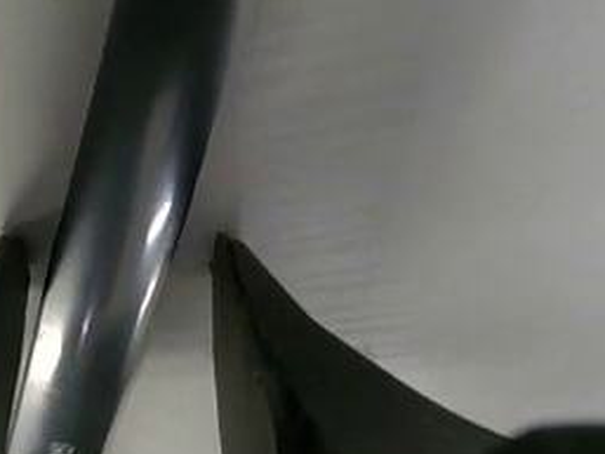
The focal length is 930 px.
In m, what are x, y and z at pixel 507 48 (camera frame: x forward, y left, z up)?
(0.123, -0.026, 0.023)

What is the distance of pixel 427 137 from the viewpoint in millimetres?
134

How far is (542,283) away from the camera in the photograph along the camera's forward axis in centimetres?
16.2

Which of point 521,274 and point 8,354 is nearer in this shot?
point 8,354

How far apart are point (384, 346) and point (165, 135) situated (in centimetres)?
6.9

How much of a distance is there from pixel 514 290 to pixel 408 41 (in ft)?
0.191

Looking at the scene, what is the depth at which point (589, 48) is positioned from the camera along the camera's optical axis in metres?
0.125

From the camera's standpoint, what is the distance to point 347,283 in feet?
0.517

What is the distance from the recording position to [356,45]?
0.395ft

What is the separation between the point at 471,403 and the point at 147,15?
112 millimetres

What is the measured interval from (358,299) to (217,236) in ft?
0.098

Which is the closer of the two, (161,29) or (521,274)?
(161,29)

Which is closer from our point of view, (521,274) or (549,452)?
(549,452)

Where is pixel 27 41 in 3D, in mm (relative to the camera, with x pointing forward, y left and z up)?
(114, 35, 24)

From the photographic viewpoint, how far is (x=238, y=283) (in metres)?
0.124

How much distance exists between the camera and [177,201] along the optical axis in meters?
0.131

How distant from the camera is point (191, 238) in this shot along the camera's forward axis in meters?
0.146

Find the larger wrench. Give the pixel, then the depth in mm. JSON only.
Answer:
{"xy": [156, 52], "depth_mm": 112}
